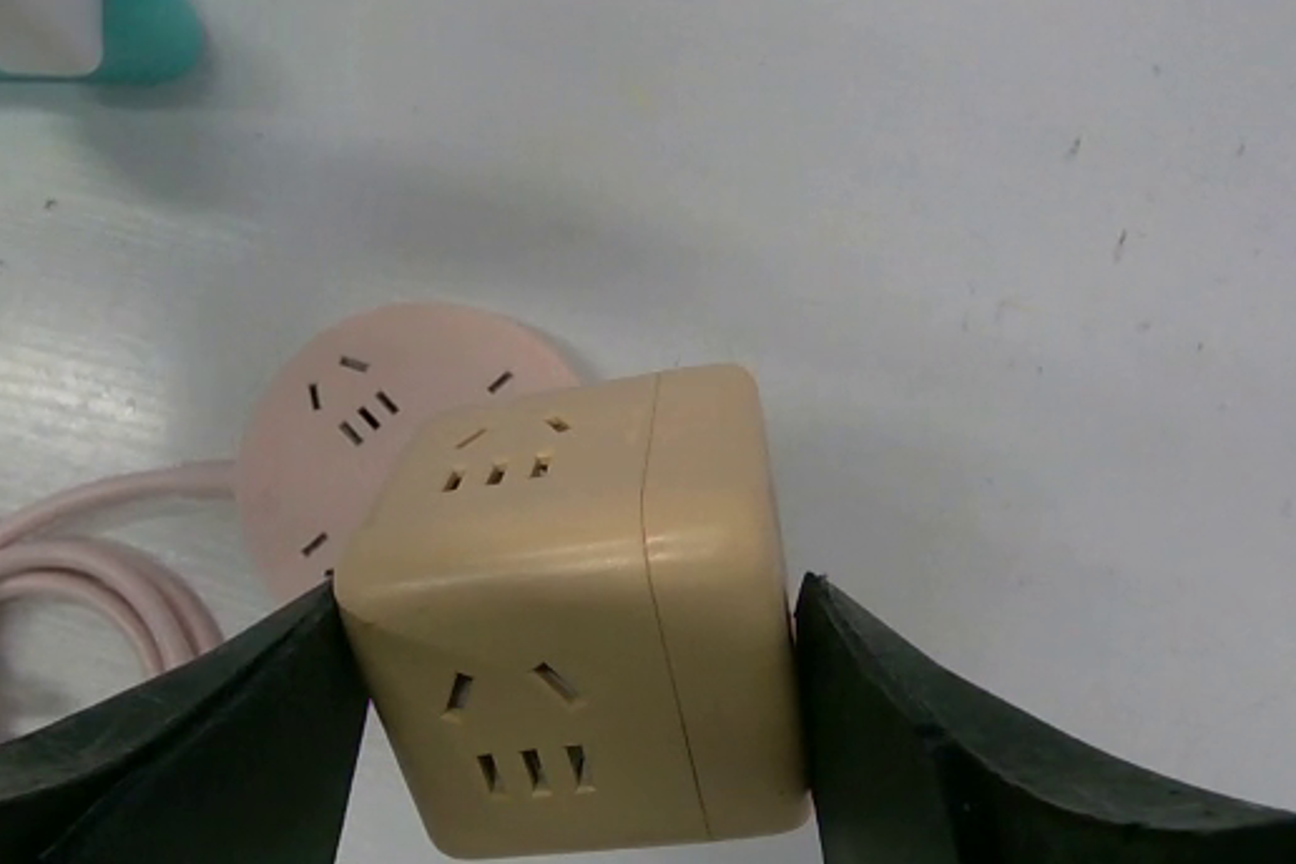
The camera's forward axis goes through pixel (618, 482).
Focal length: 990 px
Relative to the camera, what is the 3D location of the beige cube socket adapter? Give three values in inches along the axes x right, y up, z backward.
[-0.3, -0.5, -4.8]
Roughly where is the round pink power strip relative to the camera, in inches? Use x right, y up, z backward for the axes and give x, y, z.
[-3.0, 0.6, -10.5]
